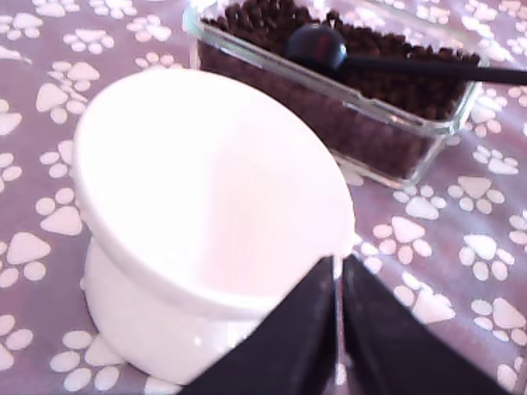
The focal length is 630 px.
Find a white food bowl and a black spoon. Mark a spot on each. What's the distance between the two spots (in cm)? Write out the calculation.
White food bowl: at (214, 198), depth ≈ 30.9 cm
Black spoon: at (316, 45), depth ≈ 40.2 cm
Difference across the image ≈ 10.1 cm
Depth difference = 40.2 − 30.9 = 9.3 cm
Straight-line distance = √(difference across the image² + depth difference²) = √(10.1² + 9.3²) = 13.7 cm
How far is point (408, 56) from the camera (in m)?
0.439
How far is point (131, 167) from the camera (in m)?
0.268
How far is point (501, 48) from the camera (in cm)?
56.6
